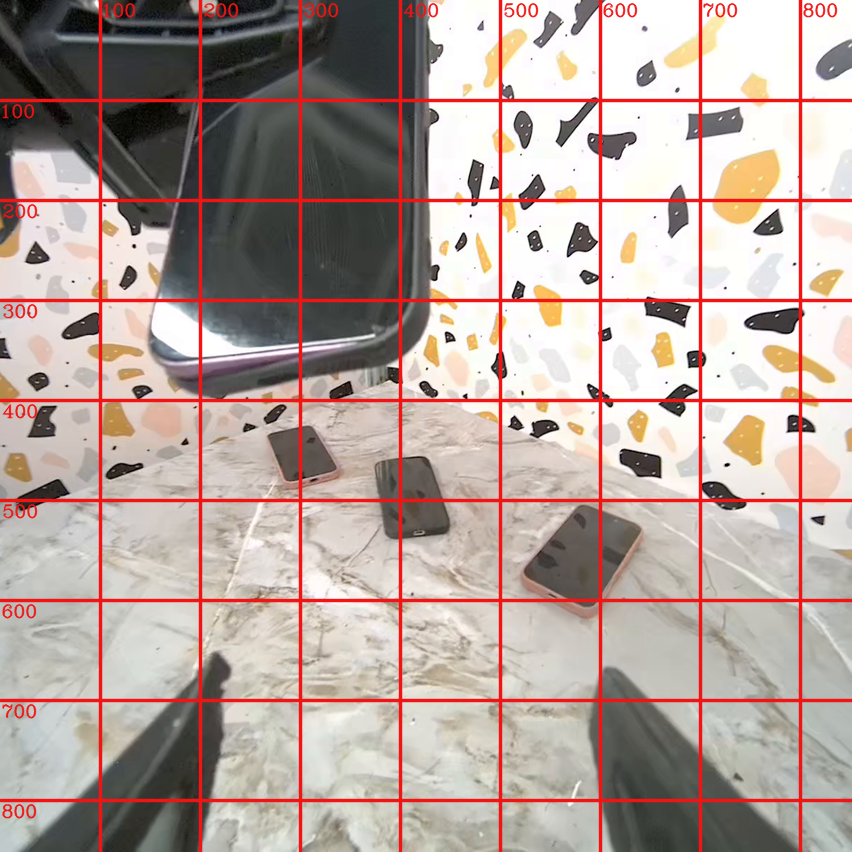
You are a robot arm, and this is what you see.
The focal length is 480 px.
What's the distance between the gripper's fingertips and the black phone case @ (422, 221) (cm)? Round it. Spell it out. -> ten centimetres
